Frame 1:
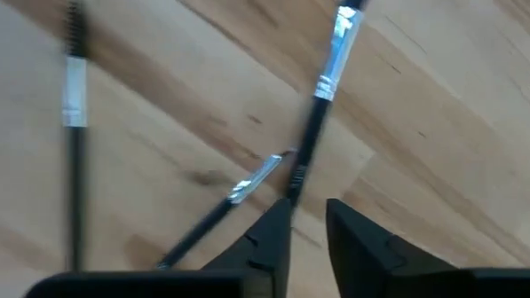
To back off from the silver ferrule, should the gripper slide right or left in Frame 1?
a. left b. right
b. right
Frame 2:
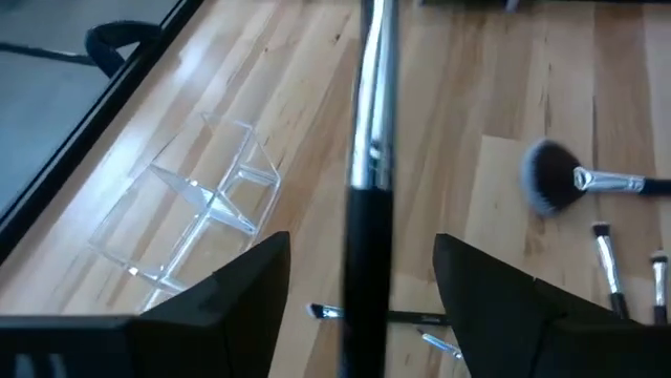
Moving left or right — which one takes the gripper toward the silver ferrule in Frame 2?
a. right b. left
a. right
